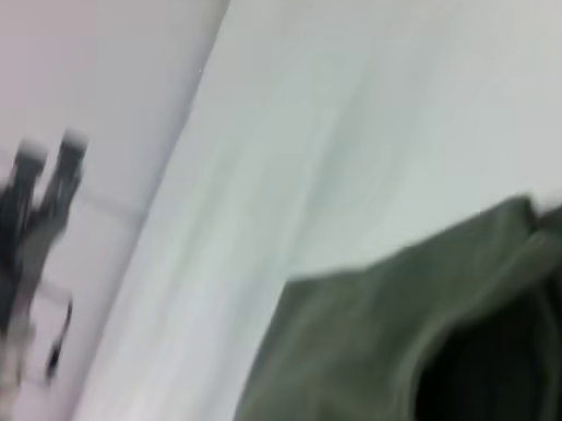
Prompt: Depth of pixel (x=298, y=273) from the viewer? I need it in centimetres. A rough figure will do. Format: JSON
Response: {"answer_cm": 54}

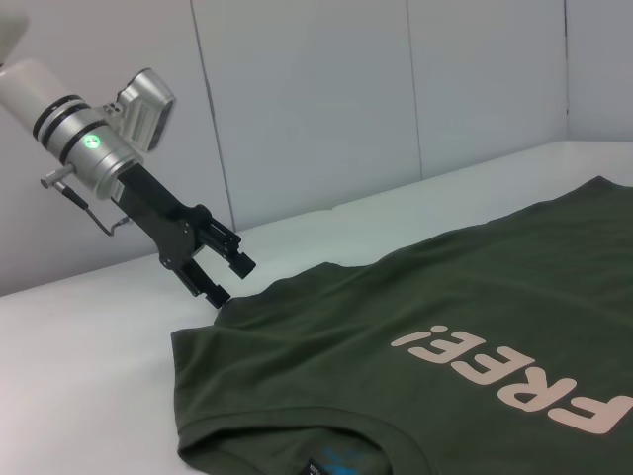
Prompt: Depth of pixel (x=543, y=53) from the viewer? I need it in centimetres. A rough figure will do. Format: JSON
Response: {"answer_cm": 122}

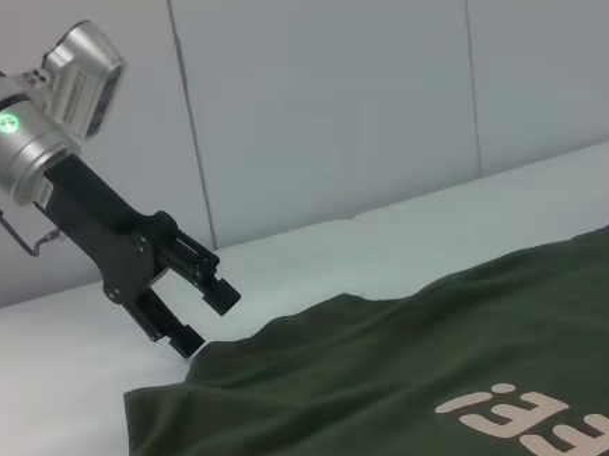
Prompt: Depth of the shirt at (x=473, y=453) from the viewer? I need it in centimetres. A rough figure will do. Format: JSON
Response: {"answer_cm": 41}

